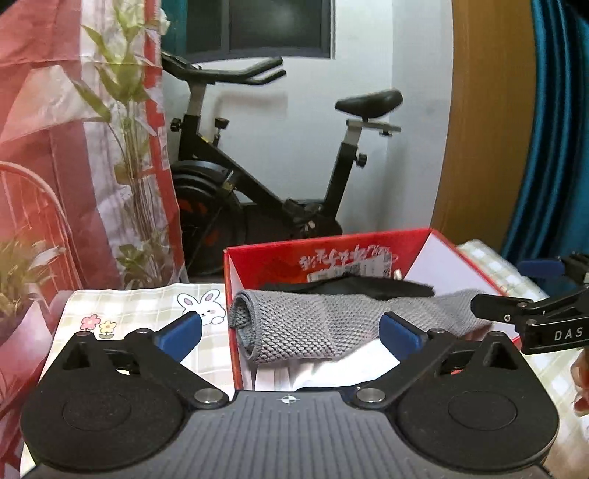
- Tell me if the black exercise bike at x=250, y=185 is nearer to the camera than 20 inches.
- no
- Tell me if point x=400, y=398 is nearer to the camera than 4.3 inches.
- yes
- Tell me if the open red cardboard box at x=324, y=254 is nearer to the camera than 28 inches.
- yes
- Tell me if point x=294, y=366 is nearer to the camera than 19 inches.
- yes
- Tell me if point x=309, y=118 is nearer to the camera than 89 inches.
- yes
